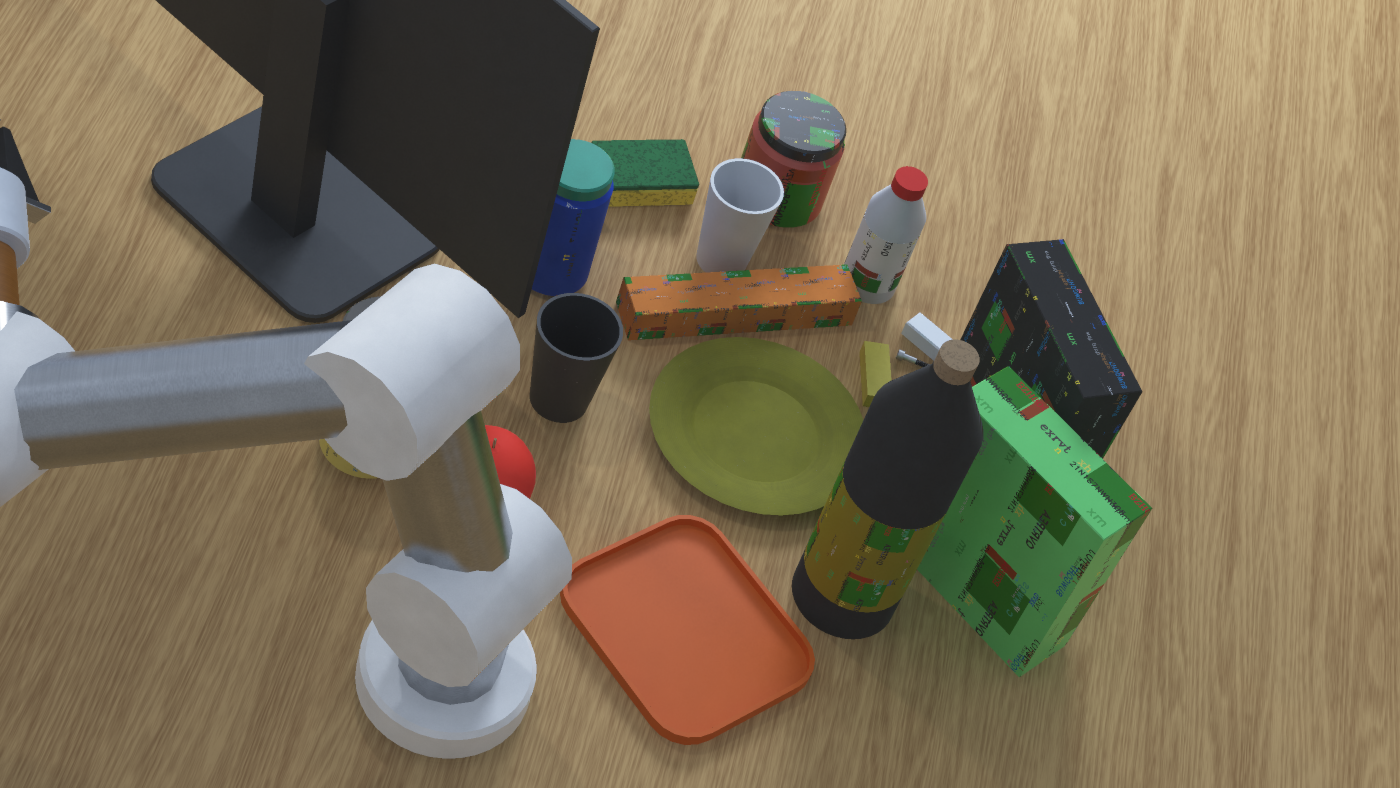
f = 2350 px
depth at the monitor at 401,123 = 188 cm
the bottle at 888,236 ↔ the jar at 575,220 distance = 29 cm
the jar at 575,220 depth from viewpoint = 199 cm
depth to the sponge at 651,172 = 215 cm
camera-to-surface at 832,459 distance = 201 cm
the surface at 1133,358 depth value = 219 cm
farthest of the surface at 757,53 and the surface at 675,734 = the surface at 757,53
